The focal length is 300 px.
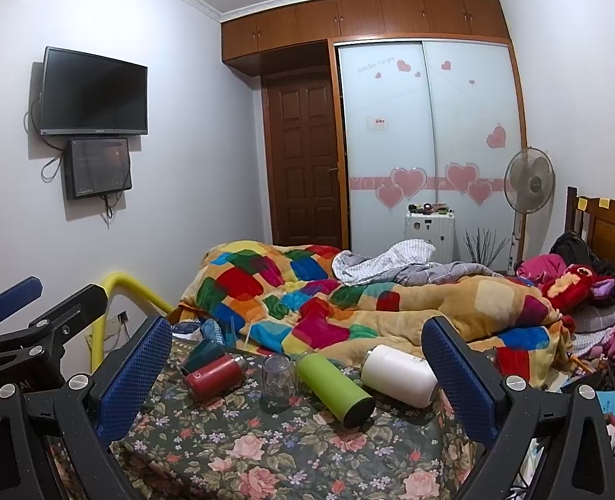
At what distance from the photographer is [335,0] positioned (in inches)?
73.32

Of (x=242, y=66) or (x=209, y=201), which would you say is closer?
(x=209, y=201)

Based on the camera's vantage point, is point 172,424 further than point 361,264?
No

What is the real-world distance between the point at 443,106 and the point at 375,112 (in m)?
0.559

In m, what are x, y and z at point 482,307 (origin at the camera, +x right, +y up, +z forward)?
(0.500, -0.169, 0.737)

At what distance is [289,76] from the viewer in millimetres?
2791

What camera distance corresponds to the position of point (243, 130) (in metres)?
2.796

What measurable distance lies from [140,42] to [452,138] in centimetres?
234.4

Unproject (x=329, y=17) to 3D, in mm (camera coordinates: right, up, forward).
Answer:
(209, 1938, 1932)

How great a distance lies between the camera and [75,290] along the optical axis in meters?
1.135

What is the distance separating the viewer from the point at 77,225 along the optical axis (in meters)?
1.147

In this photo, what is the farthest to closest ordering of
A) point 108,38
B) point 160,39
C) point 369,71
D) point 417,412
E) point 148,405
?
point 369,71
point 160,39
point 108,38
point 148,405
point 417,412

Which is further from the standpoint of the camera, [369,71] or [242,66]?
[242,66]

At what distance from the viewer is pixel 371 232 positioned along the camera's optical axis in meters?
2.405

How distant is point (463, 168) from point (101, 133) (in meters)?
2.430

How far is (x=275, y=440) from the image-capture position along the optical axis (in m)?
0.420

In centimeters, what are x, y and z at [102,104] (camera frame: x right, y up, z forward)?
(-105.3, 74.2, 113.5)

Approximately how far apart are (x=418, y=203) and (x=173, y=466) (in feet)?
7.490

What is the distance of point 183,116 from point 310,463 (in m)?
2.210

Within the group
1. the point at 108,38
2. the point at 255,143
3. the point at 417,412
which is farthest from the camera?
the point at 255,143

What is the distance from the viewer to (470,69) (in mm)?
1775

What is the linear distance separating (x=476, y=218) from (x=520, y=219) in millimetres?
433

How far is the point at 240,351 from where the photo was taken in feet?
2.598
